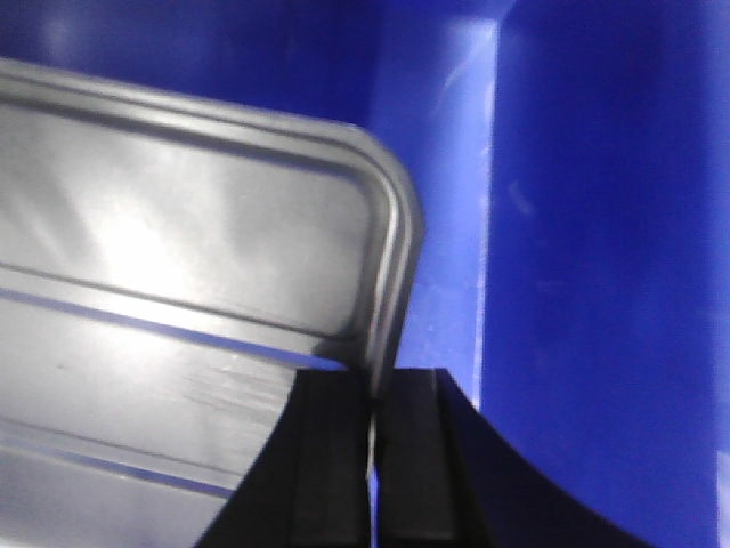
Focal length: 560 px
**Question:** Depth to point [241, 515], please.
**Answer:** Approximately 7.2 centimetres

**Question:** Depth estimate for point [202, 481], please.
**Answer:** Approximately 14.4 centimetres

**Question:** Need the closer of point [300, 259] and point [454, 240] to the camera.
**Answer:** Point [300, 259]

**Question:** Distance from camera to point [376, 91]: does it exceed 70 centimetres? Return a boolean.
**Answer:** False

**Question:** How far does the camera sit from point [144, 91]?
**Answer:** Approximately 11.0 centimetres

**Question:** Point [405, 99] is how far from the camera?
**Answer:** Approximately 33.4 centimetres

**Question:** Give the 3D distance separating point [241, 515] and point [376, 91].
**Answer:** Approximately 29.3 centimetres

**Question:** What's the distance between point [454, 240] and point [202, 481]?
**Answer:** Approximately 20.9 centimetres

